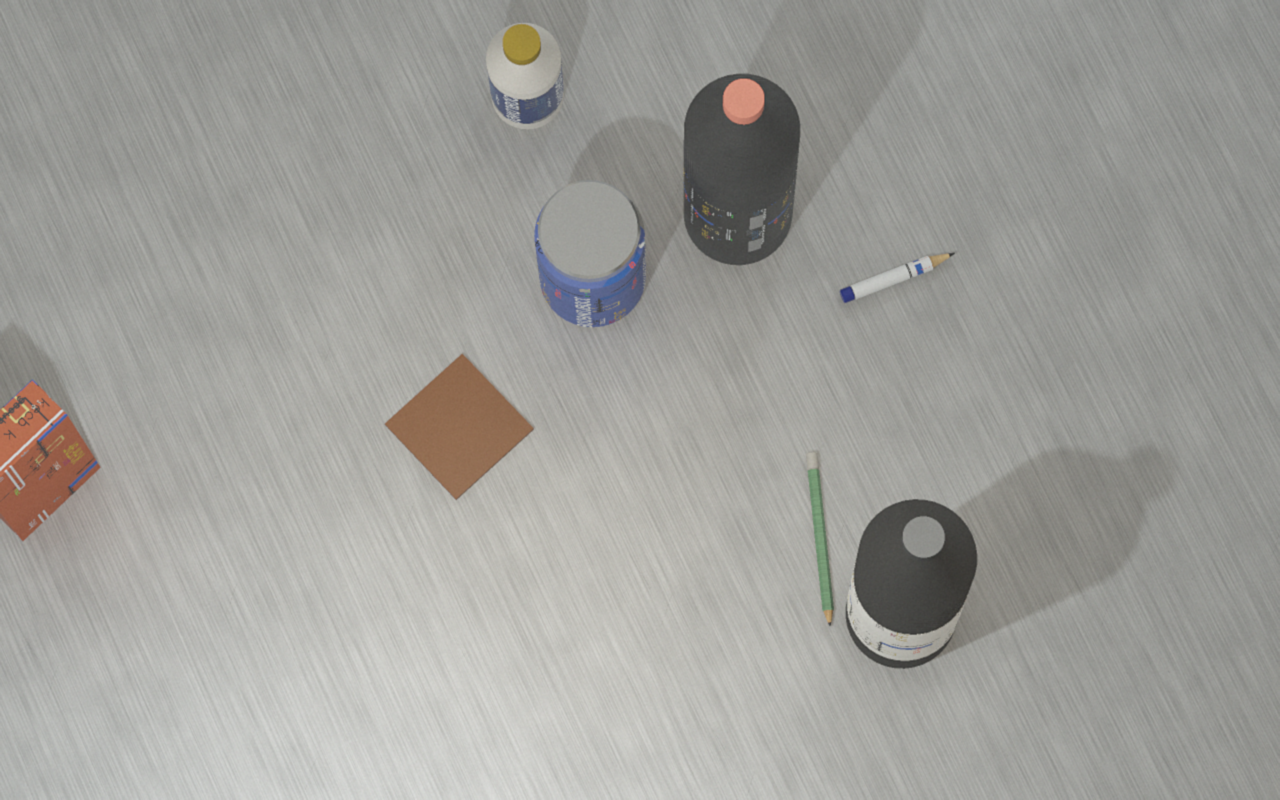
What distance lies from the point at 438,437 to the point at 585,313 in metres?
0.155

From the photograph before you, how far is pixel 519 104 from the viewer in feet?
10.942

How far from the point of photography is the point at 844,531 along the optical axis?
332.4 cm

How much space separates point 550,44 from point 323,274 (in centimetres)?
26.6

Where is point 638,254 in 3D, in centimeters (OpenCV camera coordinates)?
(-0.1, -11.2, 324.2)

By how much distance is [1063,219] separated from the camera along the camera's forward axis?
3380mm

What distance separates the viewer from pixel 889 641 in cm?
319.1

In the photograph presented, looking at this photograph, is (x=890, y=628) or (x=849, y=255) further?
(x=849, y=255)

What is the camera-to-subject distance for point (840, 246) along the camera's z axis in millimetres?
3376

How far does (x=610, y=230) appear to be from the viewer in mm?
3228

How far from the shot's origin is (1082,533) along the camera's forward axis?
3.321 meters

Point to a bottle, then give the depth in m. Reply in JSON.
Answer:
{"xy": [910, 583], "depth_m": 3.044}

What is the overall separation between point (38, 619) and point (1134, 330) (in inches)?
35.45

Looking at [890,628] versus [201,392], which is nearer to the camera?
[890,628]

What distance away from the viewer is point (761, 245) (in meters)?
3.328

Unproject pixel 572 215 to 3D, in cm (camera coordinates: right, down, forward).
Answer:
(-5.2, -14.2, 323.1)

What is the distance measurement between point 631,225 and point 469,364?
20.7cm

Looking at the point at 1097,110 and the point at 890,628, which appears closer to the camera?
the point at 890,628
